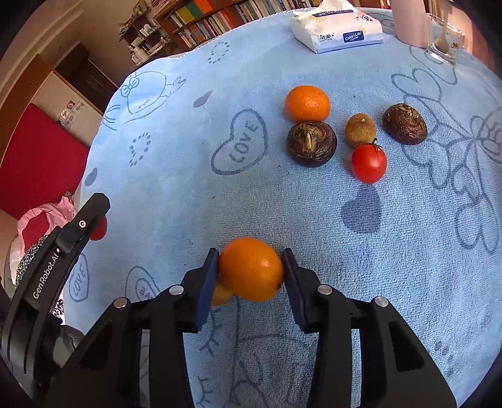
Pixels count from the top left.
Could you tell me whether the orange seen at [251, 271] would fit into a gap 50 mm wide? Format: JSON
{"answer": true}
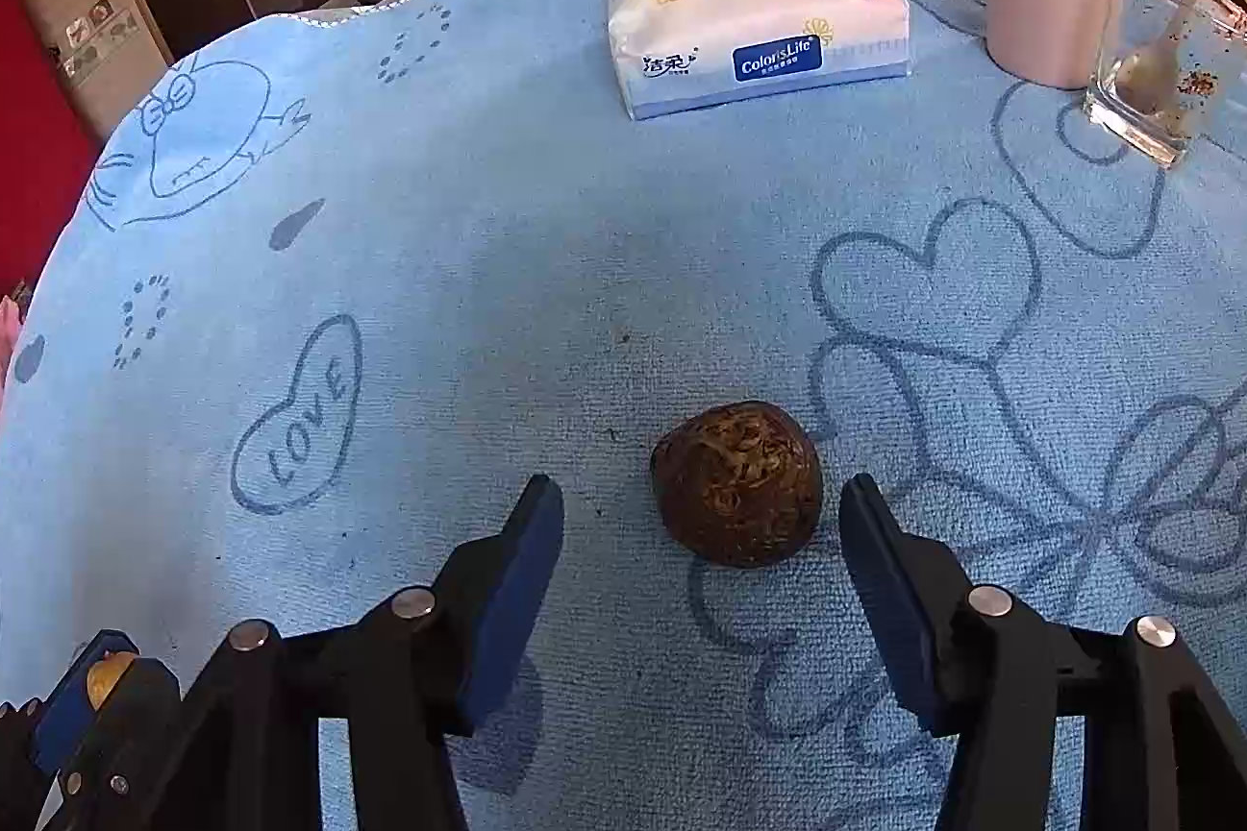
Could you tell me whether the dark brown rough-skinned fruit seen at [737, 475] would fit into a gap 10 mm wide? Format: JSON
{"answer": false}
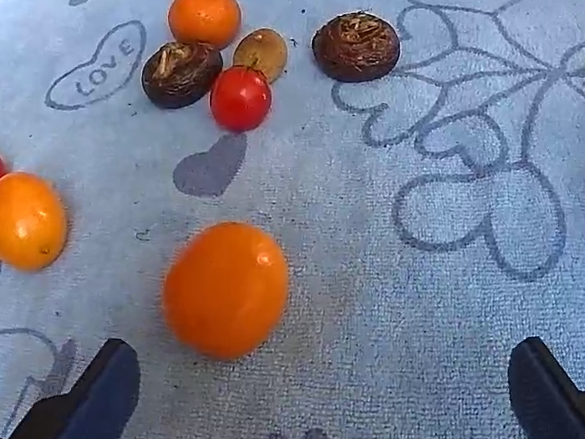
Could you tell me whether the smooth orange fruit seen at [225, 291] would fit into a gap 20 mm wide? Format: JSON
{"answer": false}
